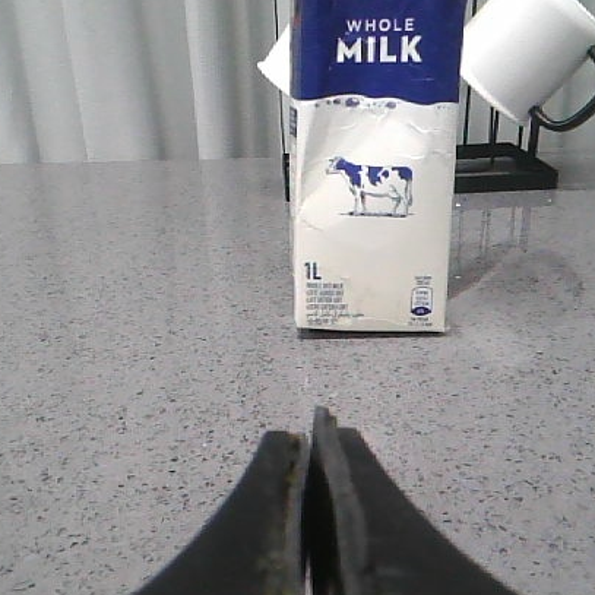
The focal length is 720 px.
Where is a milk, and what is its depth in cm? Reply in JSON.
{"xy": [374, 57], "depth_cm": 30.4}
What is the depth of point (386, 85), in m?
0.308
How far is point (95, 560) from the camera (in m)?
0.223
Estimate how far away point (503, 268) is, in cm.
44.1
